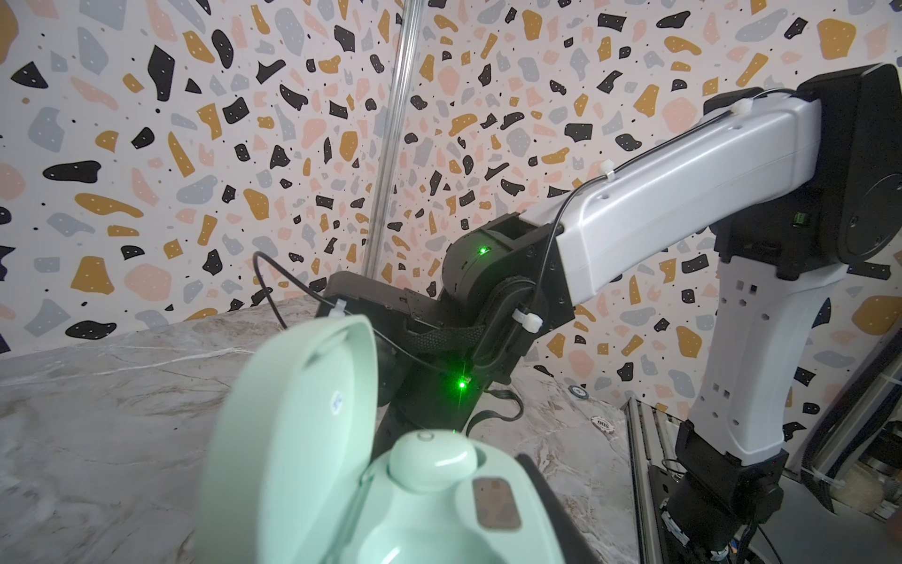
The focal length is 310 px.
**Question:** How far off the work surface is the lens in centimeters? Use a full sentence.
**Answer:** The camera is 30.2 cm above the work surface.

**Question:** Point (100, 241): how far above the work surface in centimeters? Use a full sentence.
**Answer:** Relative to the work surface, the height of point (100, 241) is 12.2 cm.

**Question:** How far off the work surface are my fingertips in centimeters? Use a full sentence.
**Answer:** The tool tip's height over the work surface is 22.6 cm.

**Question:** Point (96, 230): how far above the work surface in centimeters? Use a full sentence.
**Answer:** Relative to the work surface, the height of point (96, 230) is 13.5 cm.

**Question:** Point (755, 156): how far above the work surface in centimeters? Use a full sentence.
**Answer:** Point (755, 156) is 36.6 cm above the work surface.

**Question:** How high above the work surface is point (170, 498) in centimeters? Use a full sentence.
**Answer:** Point (170, 498) is 0.0 cm above the work surface.

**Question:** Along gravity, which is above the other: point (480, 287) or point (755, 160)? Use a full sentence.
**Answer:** Of point (480, 287) and point (755, 160), point (755, 160) is higher.

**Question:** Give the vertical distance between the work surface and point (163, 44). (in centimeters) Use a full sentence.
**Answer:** Relative to the work surface, the height of point (163, 44) is 37.1 cm.

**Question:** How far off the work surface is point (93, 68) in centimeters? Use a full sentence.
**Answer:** Point (93, 68) is 31.8 cm above the work surface.

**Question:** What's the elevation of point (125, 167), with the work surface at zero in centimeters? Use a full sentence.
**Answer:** Point (125, 167) is 21.7 cm above the work surface.

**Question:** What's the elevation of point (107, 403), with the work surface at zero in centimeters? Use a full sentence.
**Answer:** Relative to the work surface, the height of point (107, 403) is 0.0 cm.

